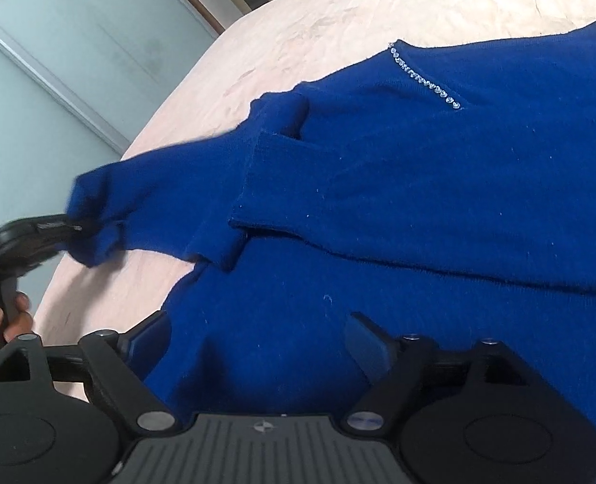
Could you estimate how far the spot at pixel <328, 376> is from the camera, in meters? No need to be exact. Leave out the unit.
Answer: 0.16
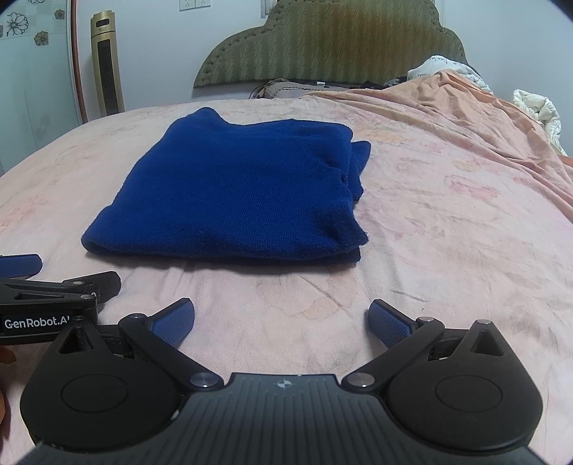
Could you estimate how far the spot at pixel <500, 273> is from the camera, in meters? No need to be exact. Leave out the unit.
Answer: 0.15
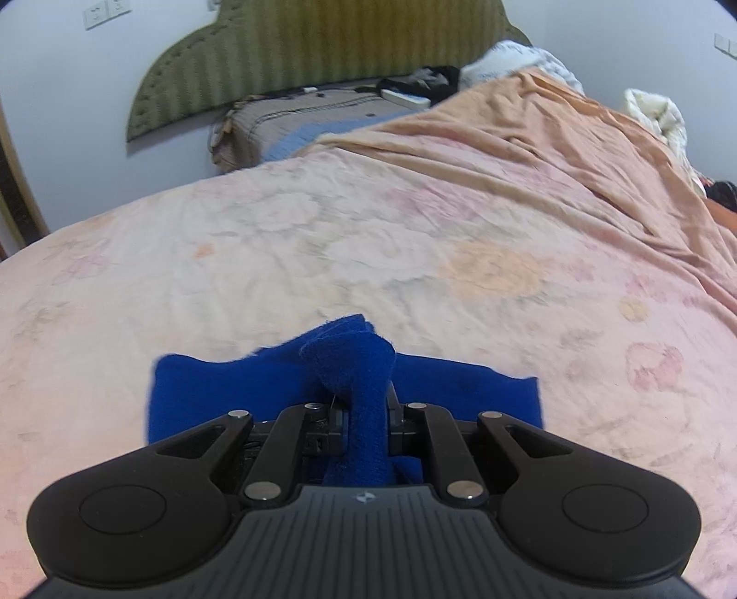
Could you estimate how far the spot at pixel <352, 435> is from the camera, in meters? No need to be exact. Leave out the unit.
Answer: 0.10
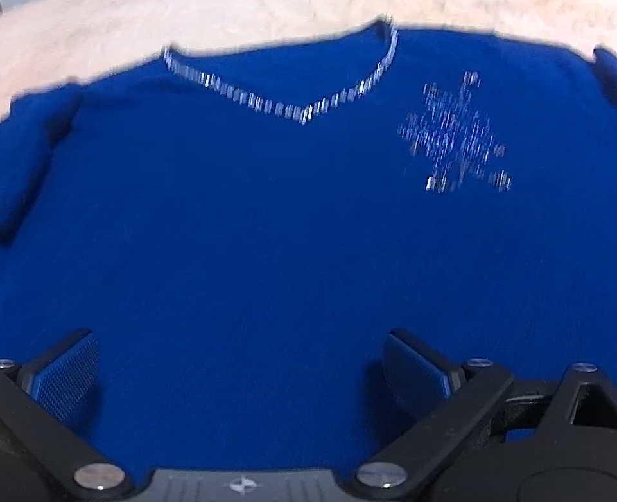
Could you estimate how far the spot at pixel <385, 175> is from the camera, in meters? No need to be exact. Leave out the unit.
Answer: 0.24
